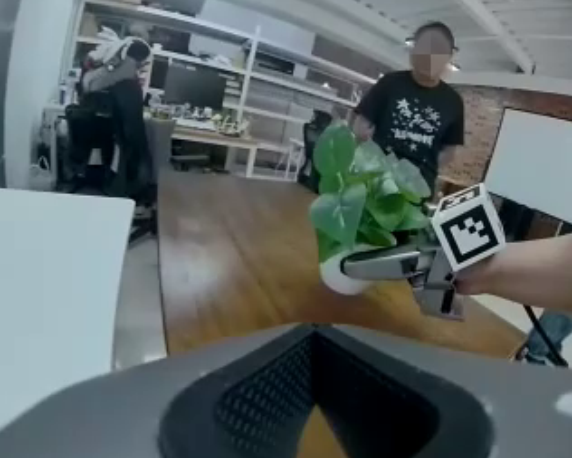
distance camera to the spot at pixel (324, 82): 3.72 m.
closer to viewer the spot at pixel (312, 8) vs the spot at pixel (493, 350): The spot at pixel (493, 350).
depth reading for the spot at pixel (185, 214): 0.65 m.
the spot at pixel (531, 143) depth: 1.82 m.
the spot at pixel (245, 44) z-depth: 2.85 m.
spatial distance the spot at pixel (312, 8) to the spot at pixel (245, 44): 1.15 m.
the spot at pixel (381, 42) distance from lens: 3.50 m.
